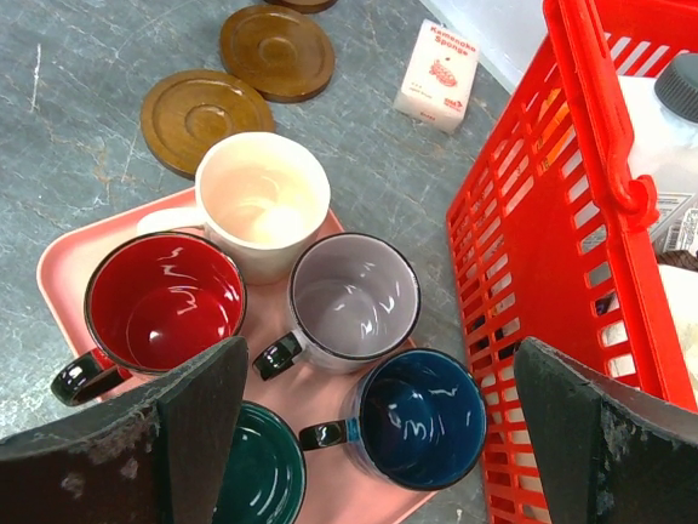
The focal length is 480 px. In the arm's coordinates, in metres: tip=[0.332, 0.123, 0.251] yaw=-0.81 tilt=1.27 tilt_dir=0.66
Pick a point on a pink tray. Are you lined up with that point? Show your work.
Pink tray: at (352, 508)
Spot straight below the gripper: (288, 423)
Error right in the picture: about 0.050 m
Error up in the picture: about -0.060 m
Picture right, in the arm's axes = (cos(yaw), sin(yaw)) = (cos(-0.81), sin(-0.81)) = (0.689, -0.724)
Picture up, in the arm's axes = (-sin(yaw), cos(yaw)) = (0.724, 0.689)
Move = error right * picture right + error up * picture up = 0.050 * (0.689, -0.724) + (-0.060) * (0.724, 0.689) = (-0.009, -0.078) m
Target = tip + move = (0.332, 0.123) + (-0.009, -0.078) = (0.323, 0.045) m
Distance to move = sqrt((-0.009)^2 + (-0.078)^2) = 0.079 m
Lined up (within 0.02 m)? 0.079 >= 0.02, so no
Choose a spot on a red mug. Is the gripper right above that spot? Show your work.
Red mug: at (165, 297)
Spot straight below the gripper: (288, 423)
Error right in the picture: about -0.095 m
Error up in the picture: about 0.085 m
Picture right, in the arm's axes = (cos(yaw), sin(yaw)) = (cos(-0.81), sin(-0.81)) = (0.689, -0.724)
Picture up, in the arm's axes = (-sin(yaw), cos(yaw)) = (0.724, 0.689)
Move = error right * picture right + error up * picture up = -0.095 * (0.689, -0.724) + 0.085 * (0.724, 0.689) = (-0.004, 0.127) m
Target = tip + move = (0.332, 0.123) + (-0.004, 0.127) = (0.328, 0.250) m
Distance to move = sqrt((-0.004)^2 + 0.127^2) = 0.127 m
Lined up (within 0.02 m)? 0.127 >= 0.02, so no
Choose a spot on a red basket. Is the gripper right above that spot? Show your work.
Red basket: at (550, 215)
Spot straight below the gripper: (288, 423)
Error right in the picture: about 0.125 m
Error up in the picture: about 0.104 m
Picture right, in the arm's axes = (cos(yaw), sin(yaw)) = (cos(-0.81), sin(-0.81)) = (0.689, -0.724)
Picture up, in the arm's axes = (-sin(yaw), cos(yaw)) = (0.724, 0.689)
Move = error right * picture right + error up * picture up = 0.125 * (0.689, -0.724) + 0.104 * (0.724, 0.689) = (0.161, -0.019) m
Target = tip + move = (0.332, 0.123) + (0.161, -0.019) = (0.493, 0.104) m
Distance to move = sqrt(0.161^2 + (-0.019)^2) = 0.162 m
Lined up (within 0.02 m)? 0.162 >= 0.02, so no
